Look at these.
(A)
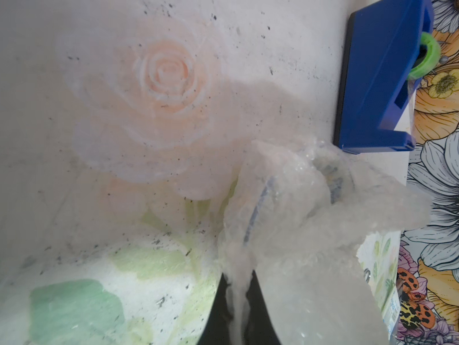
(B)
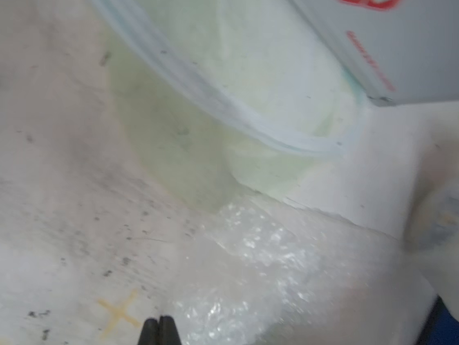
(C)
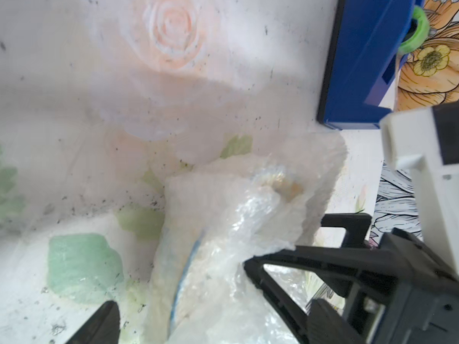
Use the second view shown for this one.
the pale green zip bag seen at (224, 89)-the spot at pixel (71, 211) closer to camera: spot at pixel (71, 211)
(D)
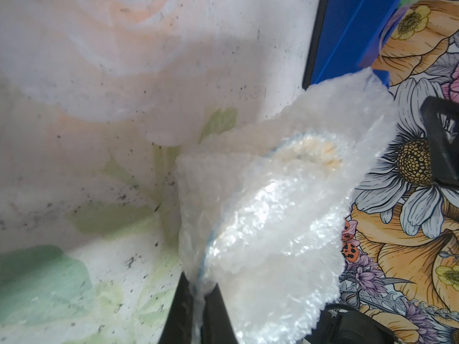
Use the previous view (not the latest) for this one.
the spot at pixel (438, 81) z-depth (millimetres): 568
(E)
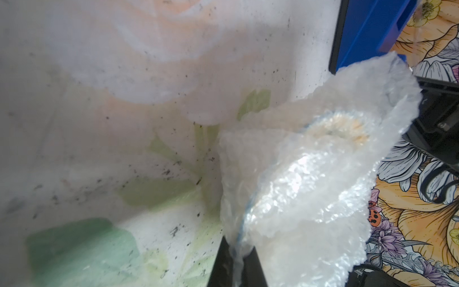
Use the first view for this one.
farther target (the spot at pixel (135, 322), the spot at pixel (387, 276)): spot at pixel (387, 276)
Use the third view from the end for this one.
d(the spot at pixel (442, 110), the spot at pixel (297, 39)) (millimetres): 118
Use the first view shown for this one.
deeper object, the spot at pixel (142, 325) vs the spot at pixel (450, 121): spot at pixel (450, 121)
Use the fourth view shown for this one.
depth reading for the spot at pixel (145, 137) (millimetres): 94
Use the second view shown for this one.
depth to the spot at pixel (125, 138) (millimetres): 130
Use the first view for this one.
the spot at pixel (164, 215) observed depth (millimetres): 117
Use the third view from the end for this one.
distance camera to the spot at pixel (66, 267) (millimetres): 112
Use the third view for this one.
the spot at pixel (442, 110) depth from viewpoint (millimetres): 145
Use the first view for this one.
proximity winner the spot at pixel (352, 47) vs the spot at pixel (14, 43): spot at pixel (14, 43)
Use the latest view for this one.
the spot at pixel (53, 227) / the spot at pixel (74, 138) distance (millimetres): 32
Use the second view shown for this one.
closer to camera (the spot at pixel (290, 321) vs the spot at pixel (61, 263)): spot at pixel (61, 263)
